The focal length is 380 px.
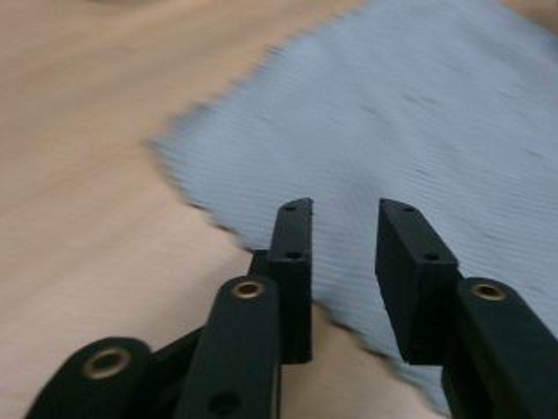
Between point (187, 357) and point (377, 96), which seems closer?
point (187, 357)

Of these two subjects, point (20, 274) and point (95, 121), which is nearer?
point (20, 274)

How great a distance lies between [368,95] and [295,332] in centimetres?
13.7

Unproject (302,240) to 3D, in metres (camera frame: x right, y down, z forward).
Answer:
(0.005, 0.007, 0.082)

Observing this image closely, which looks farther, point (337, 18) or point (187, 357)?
point (337, 18)

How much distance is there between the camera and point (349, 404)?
11.5 cm

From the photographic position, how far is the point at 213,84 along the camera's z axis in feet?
0.580

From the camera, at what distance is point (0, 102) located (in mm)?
162

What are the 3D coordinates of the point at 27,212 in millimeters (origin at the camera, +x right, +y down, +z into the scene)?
(-87, 1, 137)

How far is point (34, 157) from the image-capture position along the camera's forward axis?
0.149 metres

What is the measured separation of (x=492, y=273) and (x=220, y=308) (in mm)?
115

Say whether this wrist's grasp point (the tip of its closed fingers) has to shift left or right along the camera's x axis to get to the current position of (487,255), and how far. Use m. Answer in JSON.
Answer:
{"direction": "right", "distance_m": 0.062}

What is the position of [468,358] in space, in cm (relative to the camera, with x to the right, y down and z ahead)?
(3.4, 2.6, 6.4)

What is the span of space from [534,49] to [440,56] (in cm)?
6.7

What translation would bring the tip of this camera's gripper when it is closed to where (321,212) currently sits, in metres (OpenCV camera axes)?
(-0.002, -0.007, 0.032)

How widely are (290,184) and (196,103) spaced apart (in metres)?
0.058

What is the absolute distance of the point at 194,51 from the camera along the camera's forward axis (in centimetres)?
18.8

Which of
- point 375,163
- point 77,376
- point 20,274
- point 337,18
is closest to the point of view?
point 77,376

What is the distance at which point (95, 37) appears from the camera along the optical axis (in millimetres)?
187

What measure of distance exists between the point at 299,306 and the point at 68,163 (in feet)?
0.381

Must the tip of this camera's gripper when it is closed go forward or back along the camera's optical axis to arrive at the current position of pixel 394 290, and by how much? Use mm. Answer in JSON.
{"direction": "back", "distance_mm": 27}

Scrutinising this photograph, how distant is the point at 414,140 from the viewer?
0.551 ft

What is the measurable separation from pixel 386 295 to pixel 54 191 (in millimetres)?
122

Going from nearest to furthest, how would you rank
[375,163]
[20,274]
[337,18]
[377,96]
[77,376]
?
[77,376] → [20,274] → [375,163] → [377,96] → [337,18]

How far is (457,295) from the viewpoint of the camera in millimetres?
67

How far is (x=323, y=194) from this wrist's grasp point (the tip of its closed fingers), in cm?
3.8

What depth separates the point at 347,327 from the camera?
125 millimetres
